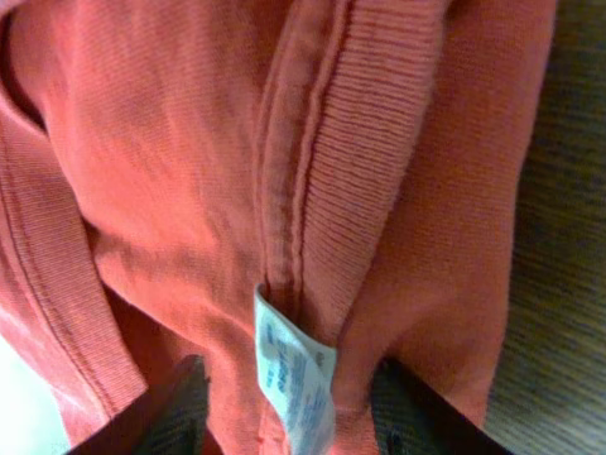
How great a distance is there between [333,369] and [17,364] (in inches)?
11.89

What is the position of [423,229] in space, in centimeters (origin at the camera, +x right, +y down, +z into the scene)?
(2.1, 0.0, 7.1)

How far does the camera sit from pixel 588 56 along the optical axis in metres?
0.080

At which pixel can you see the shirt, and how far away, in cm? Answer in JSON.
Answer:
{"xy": [167, 190], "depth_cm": 10.0}

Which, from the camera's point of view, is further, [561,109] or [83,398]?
[83,398]

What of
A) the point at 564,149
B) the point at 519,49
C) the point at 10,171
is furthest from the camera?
the point at 10,171

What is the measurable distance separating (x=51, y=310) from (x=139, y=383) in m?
0.035

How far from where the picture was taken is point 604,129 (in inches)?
3.14

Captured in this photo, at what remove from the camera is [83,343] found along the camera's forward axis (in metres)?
0.126

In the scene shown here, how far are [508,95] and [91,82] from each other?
3.40 inches

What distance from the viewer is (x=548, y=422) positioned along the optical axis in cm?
9.2

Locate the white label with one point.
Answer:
(293,368)

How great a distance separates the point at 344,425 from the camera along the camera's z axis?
0.094 metres

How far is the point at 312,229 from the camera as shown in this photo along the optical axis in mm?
74

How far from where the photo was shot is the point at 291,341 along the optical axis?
0.084m

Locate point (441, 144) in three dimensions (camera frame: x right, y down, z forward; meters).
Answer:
(0.022, -0.013, 0.067)

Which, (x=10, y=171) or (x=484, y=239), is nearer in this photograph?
(x=484, y=239)

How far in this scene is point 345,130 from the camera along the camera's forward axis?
0.213 ft
